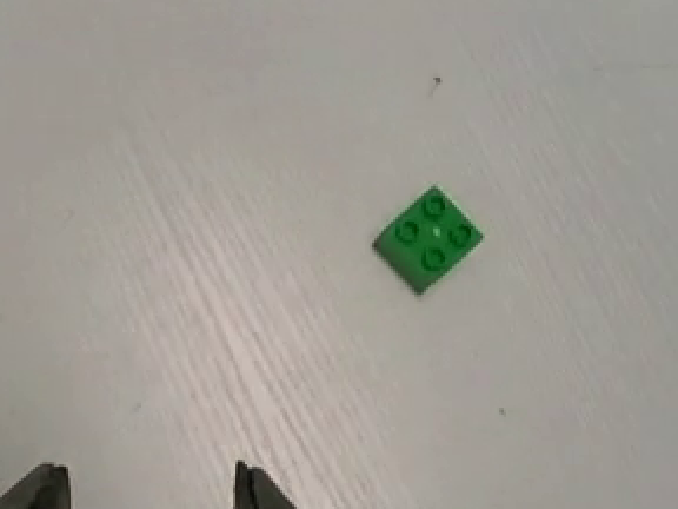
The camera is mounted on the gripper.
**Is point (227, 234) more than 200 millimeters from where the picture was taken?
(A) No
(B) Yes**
(B)

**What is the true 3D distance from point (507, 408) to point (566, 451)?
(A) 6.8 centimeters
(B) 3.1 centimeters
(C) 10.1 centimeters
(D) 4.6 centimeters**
(B)

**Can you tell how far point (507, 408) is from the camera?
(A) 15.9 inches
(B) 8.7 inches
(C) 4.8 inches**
(A)

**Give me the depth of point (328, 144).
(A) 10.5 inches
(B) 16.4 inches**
(B)

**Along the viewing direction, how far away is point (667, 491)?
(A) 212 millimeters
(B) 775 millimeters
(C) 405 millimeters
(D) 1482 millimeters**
(C)

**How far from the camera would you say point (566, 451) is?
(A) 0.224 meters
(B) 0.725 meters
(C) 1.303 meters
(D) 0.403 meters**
(D)

